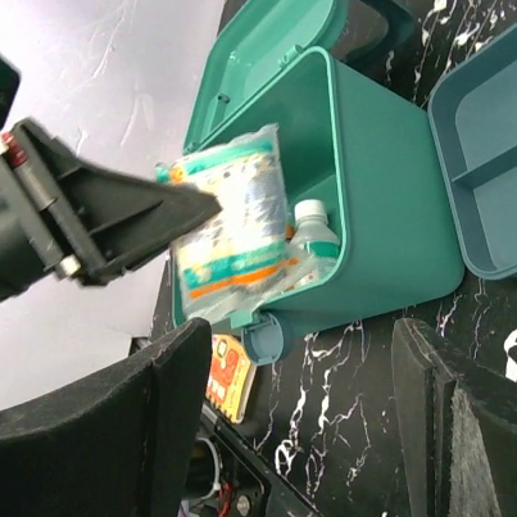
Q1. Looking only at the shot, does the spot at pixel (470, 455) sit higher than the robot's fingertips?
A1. No.

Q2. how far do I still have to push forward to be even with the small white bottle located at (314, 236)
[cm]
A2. Roughly 21 centimeters ahead of the tips.

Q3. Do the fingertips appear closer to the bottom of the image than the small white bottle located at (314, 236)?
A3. Yes.

